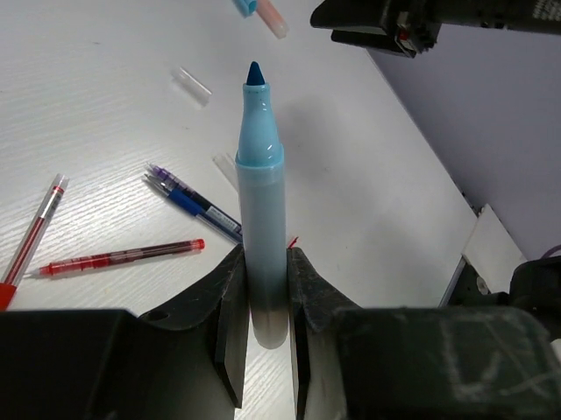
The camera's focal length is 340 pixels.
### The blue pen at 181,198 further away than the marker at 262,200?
yes

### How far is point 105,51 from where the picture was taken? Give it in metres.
0.308 metres.

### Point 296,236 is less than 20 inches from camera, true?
yes

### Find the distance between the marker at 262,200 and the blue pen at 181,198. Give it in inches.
They're about 8.1 inches apart.

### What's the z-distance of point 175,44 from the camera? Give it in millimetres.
The camera is 359 millimetres from point 175,44.

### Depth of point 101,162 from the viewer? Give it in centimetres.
Approximately 27.0 centimetres.

